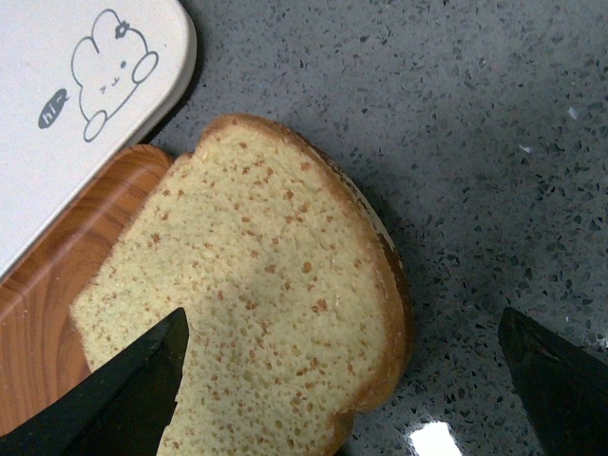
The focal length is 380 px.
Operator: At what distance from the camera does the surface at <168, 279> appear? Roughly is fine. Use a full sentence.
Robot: In this image, the depth of the surface at <168, 279> is roughly 13 cm.
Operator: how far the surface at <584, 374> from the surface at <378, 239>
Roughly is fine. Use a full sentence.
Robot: The segment joining the surface at <584, 374> and the surface at <378, 239> has a length of 5 cm.
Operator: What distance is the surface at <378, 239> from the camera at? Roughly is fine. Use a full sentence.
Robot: The depth of the surface at <378, 239> is 10 cm.
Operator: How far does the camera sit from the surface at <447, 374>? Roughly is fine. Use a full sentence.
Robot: The surface at <447, 374> sits 12 cm from the camera.
